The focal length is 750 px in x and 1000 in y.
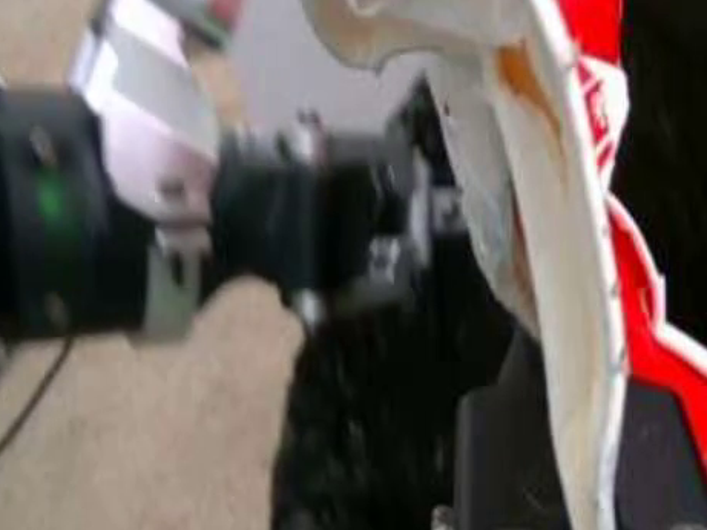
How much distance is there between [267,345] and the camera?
2.718 ft

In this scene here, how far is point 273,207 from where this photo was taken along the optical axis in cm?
19.0

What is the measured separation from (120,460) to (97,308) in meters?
0.676

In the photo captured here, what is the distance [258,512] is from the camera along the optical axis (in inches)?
27.89

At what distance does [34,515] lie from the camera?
826mm

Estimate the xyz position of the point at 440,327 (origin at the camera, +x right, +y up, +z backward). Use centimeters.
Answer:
(2.8, -1.5, -23.3)

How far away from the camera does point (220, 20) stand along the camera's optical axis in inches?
8.02

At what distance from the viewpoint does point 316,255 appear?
19.1cm

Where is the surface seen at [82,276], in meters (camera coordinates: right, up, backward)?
(-0.059, -0.003, -0.181)

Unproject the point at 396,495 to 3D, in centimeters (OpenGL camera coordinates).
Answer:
(1.3, -5.1, -21.9)

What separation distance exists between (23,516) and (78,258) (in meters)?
0.738

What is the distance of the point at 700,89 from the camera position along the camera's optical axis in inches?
9.03

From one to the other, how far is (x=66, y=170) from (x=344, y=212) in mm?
62

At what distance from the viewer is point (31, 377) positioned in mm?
967

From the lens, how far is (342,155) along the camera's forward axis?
19.6 cm

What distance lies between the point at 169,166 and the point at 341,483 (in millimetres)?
78

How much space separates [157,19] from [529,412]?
5.01 inches
